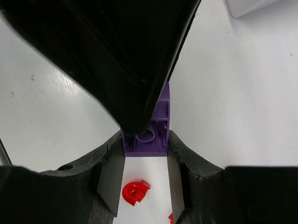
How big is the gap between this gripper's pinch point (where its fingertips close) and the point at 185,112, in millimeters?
201

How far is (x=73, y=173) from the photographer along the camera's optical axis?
2.51 inches

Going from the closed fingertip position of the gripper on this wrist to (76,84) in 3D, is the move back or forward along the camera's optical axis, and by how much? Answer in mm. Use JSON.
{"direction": "forward", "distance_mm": 157}

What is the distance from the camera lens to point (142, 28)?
0.063m

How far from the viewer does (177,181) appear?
7.0 centimetres

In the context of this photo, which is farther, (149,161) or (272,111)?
(272,111)

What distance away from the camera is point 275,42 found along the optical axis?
35.0cm

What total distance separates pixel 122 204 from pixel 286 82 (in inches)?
15.63

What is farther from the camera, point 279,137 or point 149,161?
point 279,137

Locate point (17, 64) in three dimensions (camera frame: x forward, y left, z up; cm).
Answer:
(29.1, 21.7, 7.4)

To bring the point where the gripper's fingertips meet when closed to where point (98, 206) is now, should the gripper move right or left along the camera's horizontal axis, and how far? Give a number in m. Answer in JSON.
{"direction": "left", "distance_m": 0.017}

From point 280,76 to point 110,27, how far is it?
40.0 cm

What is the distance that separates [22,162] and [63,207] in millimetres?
326

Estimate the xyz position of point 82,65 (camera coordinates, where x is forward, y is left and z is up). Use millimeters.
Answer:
(77, 30, 19)

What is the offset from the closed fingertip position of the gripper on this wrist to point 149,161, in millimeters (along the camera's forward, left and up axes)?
(189, 0, -74)

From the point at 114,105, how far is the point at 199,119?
27.5 centimetres

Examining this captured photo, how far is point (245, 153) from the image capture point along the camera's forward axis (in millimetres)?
365

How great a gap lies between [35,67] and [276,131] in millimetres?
463

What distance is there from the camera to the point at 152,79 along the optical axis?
0.075 metres

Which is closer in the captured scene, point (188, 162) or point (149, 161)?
point (188, 162)

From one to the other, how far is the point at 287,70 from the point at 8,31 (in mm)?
501

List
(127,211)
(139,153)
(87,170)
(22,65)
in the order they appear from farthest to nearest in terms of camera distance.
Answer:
(127,211) → (22,65) → (139,153) → (87,170)

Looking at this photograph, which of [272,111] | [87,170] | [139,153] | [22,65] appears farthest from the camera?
[272,111]

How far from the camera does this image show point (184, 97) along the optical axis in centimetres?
33.5

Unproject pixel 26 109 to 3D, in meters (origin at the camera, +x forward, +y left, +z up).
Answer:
(0.299, 0.210, 0.003)

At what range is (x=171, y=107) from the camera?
334 millimetres

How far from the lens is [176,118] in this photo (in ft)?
1.105
